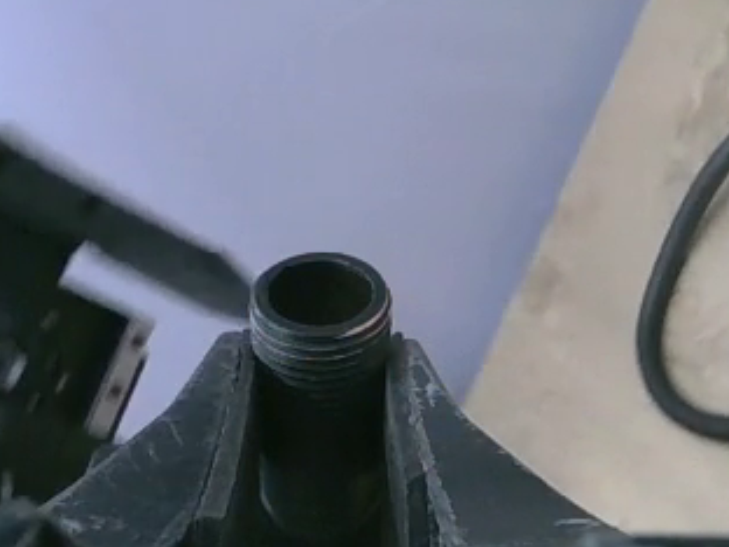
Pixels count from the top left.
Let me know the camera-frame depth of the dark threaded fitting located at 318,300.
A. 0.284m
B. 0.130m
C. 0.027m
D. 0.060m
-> B
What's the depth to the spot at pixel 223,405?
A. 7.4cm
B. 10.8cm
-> B
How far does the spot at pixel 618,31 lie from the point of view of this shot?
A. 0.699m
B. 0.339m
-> A
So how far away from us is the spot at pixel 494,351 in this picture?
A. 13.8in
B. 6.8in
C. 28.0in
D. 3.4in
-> C
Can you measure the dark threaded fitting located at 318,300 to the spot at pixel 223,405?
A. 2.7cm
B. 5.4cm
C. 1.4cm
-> A
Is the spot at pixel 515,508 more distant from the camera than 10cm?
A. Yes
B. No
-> B
